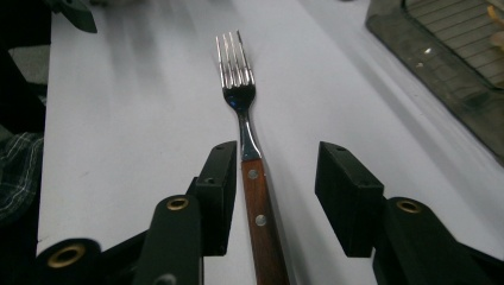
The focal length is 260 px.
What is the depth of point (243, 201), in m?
0.150
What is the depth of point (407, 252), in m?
0.053
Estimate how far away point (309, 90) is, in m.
0.183
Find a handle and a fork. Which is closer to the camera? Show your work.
Handle: at (275, 266), depth ≈ 12.2 cm
Fork: at (237, 75), depth ≈ 19.8 cm
Comparison: 12.2 < 19.8
Closer: handle
